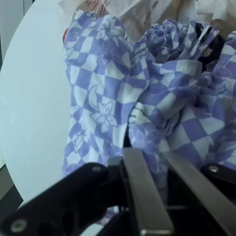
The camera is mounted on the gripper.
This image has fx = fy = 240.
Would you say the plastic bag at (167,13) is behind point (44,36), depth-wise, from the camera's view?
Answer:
no
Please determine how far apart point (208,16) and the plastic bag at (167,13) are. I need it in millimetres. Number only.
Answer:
59
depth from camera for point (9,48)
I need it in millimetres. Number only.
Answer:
513
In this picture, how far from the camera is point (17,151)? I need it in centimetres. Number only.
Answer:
66.3
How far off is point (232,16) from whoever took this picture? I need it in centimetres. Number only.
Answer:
32.0
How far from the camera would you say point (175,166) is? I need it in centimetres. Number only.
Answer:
11.4
